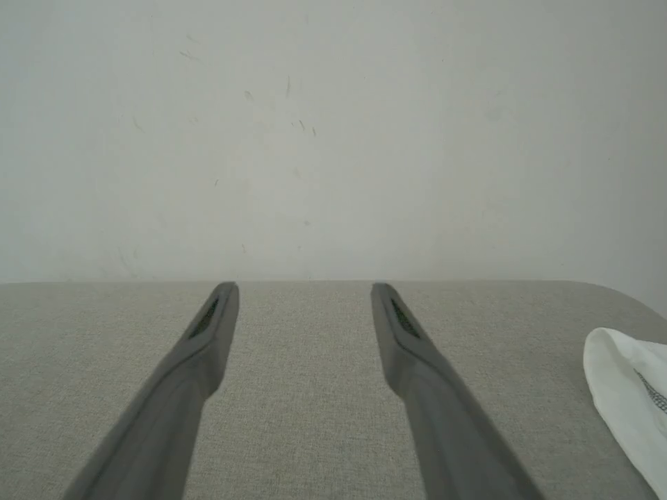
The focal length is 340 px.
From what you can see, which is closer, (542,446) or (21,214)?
(542,446)

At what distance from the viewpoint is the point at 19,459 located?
225 millimetres

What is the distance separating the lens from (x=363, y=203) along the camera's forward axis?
23.07 inches

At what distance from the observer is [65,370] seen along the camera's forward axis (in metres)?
0.31

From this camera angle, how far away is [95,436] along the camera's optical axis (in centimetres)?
24.4

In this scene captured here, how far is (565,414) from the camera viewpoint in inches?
10.46

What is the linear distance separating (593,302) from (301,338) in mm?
356

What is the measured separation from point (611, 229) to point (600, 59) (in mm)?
260

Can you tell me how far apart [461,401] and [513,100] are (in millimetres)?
547

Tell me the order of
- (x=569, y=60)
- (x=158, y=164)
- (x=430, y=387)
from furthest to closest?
(x=158, y=164) → (x=569, y=60) → (x=430, y=387)

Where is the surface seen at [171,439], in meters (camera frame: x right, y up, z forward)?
(-0.030, -0.036, 0.062)

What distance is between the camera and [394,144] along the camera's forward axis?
0.54 metres

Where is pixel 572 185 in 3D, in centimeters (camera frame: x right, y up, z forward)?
(36.7, 9.9, 54.8)

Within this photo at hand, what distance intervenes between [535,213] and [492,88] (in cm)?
21.1

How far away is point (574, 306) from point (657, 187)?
0.951 feet

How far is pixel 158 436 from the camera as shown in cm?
6.0

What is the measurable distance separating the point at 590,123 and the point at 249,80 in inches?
19.71

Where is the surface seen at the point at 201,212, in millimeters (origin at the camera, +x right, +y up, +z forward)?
(-246, 68, 617)

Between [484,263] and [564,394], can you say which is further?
[484,263]

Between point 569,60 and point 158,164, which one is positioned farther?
point 158,164

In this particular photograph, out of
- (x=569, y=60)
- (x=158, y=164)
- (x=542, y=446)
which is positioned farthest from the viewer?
(x=158, y=164)

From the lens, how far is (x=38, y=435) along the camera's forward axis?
24.3cm

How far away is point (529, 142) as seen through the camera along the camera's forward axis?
1.725 ft
